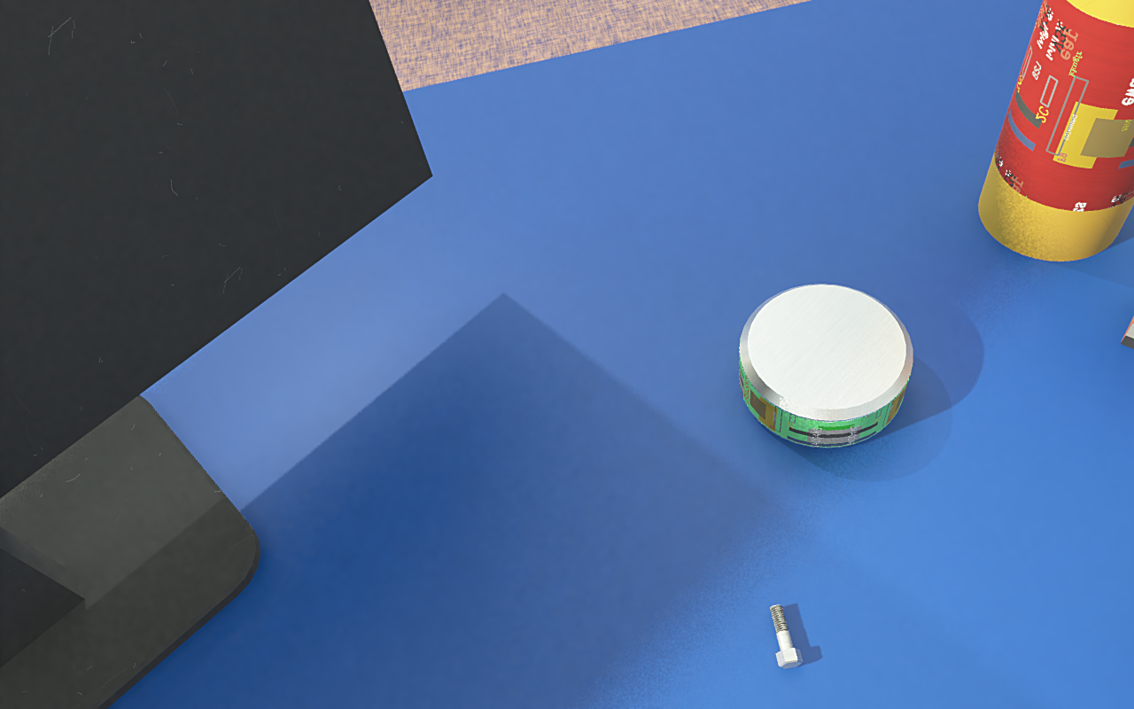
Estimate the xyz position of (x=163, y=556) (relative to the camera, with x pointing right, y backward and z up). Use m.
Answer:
(-0.210, -0.461, -0.105)

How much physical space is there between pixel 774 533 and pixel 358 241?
32.9 centimetres

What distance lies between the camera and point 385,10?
214.1 centimetres

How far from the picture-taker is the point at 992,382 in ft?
1.51

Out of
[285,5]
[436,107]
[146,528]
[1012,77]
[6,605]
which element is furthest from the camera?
[436,107]

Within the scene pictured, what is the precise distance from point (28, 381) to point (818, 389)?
36.5 centimetres

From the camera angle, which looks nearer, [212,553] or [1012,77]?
[212,553]

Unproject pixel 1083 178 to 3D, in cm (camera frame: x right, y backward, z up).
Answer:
(26.1, -44.8, 8.9)

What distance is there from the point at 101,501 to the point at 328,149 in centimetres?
23.2

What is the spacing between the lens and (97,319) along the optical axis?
402 mm

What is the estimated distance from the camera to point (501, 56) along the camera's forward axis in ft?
6.46

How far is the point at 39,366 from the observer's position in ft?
1.30

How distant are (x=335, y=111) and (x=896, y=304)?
318mm

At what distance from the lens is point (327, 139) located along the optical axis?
0.44m

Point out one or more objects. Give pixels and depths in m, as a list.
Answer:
- can (824,365): 0.440 m

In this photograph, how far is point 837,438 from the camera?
1.441ft

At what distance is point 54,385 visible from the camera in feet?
1.33

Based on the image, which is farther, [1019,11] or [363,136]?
[1019,11]
